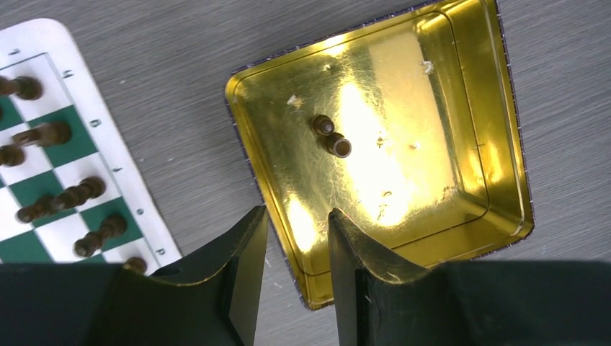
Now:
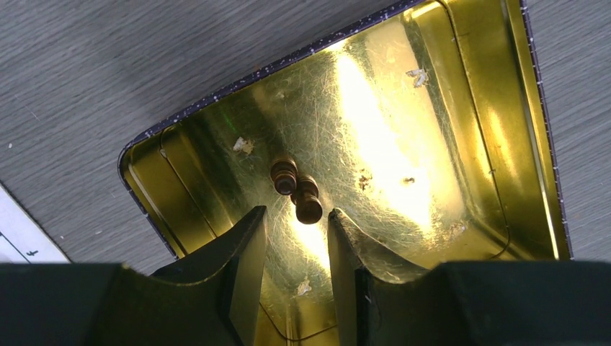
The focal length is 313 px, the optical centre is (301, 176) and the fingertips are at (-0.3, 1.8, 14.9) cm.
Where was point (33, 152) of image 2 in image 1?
[137, 89]
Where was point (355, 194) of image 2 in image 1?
[373, 150]
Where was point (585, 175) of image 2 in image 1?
[548, 160]
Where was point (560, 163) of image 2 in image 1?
[529, 148]
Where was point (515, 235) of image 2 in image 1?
[494, 201]
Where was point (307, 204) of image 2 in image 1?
[340, 144]
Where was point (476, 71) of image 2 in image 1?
[468, 68]
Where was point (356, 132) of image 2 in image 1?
[378, 103]
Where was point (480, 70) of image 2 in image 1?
[470, 64]
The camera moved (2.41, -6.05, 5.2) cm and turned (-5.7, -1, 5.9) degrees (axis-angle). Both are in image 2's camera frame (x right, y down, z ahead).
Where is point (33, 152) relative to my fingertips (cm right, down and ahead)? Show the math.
In image 1: (137, 89)
Lens distortion: small
Corrected for the turn = (137, 89) rotated by (5.7, 1, -5.9) degrees = (129, 73)
Disparity in x = 129 - 33 = 96 px
Pixels from centre = 129 - 301 = -172 px
Depth = (focal length * move right - pixels from centre * move ahead) / disparity = (313 * 2.41 - (-172) * 5.2) / 96 = (754.33 - (-894.4)) / 96 = 1648.73 / 96 = 17.2 cm
Right of the camera: about -15.0 cm
Down from the camera: about -1.4 cm
From the fingertips = (right, down, depth) - fingertips = (-15.0, -1.4, 17.2) - (-0.3, 1.8, 14.9) = (-14.7, -3.2, 2.3) cm
Would closing now pinch that exact spot? no
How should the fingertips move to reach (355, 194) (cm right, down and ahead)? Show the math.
In image 1: (373, 150)
Lens distortion: small
Corrected for the turn = (373, 150) rotated by (5.7, 1, -5.9) degrees = (375, 110)
Disparity in y = 110 - 194 = -84 px
Pixels from centre = 110 - 176 = -66 px
Depth = (focal length * move down - pixels from centre * move ahead) / disparity = (313 * (-6.05) - (-66) * 5.2) / (-84) = (-1893.65 - (-343.2)) / (-84) = -1550.45 / (-84) = 18.5 cm
Right of the camera = (x - centre x) * depth / focal length = (355 - 301) * 18.5 / 313 = 3.2 cm
Down from the camera = (y - centre y) * depth / focal length = (194 - 176) * 18.5 / 313 = 1.1 cm
From the fingertips = (right, down, depth) - fingertips = (3.2, 1.1, 18.5) - (-0.3, 1.8, 14.9) = (3.5, -0.7, 3.6) cm
Would closing now pinch that exact spot? no
